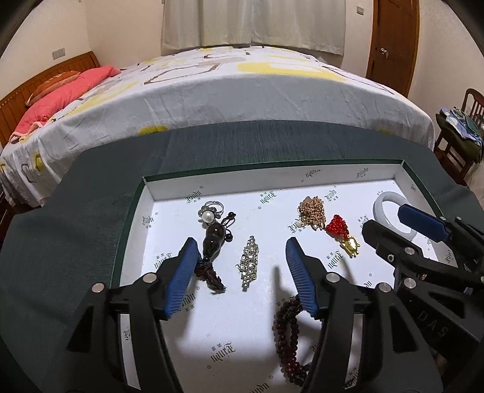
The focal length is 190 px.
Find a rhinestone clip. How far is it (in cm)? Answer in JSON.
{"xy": [249, 263], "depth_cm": 14.2}
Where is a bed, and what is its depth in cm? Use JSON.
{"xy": [242, 90], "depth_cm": 32.2}
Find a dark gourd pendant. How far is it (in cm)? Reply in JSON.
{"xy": [213, 240], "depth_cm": 14.4}
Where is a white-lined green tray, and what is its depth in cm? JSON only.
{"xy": [229, 178], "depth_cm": 18.0}
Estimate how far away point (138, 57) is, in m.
1.21
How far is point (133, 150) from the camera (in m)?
0.30
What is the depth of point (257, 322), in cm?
11.1
